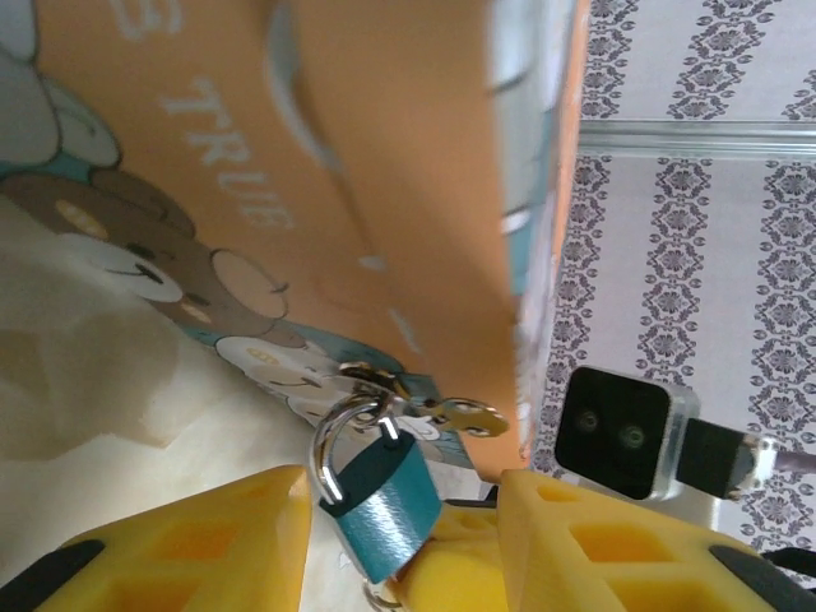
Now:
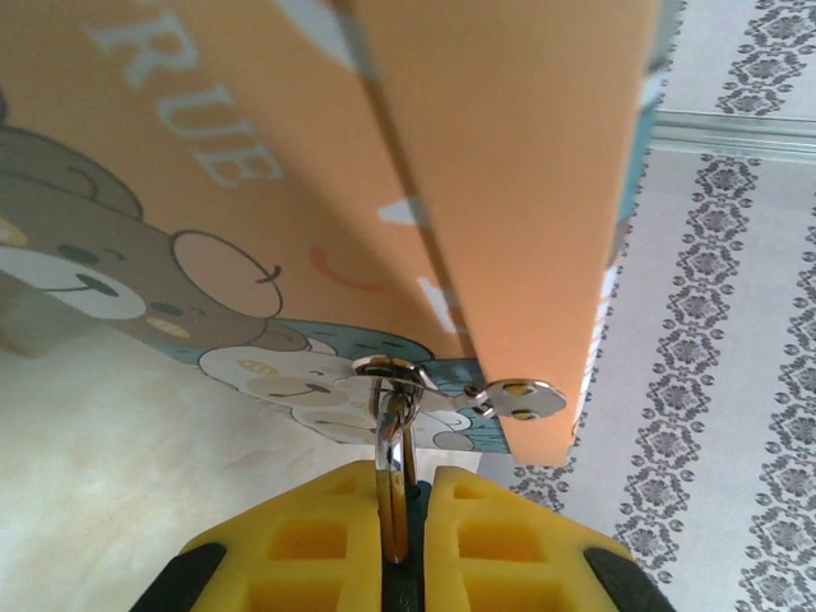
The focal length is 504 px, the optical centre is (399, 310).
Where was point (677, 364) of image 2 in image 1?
[658, 358]
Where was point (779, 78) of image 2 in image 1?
[722, 85]
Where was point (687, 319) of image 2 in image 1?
[663, 314]
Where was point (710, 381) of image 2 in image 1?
[690, 372]
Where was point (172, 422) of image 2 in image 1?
hidden
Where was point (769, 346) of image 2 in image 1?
[739, 333]
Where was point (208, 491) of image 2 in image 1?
hidden
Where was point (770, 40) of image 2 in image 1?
[712, 52]
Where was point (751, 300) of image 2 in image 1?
[718, 291]
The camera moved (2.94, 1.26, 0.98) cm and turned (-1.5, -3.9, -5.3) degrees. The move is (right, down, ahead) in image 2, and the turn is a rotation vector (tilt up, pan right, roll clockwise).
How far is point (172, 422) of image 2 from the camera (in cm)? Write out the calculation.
Same point in image 1: hidden, so can't triangulate
Depth ≈ 14.1 cm
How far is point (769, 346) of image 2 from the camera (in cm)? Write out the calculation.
Same point in image 1: (739, 333)
Lens distortion: small
Corrected for the turn = (739, 333) rotated by (1.5, 3.9, 5.3) degrees = (787, 355)
Shift in x = 787 - 769 = 18 px
Pixels from centre = 787 - 399 = 388 px
Depth = (focal length × move right - pixels from centre × move ahead) / shift = (504 × 2.94 - 388 × 0.98) / 18 = (1481.76 - 380.24) / 18 = 1101.52 / 18 = 61.2 cm
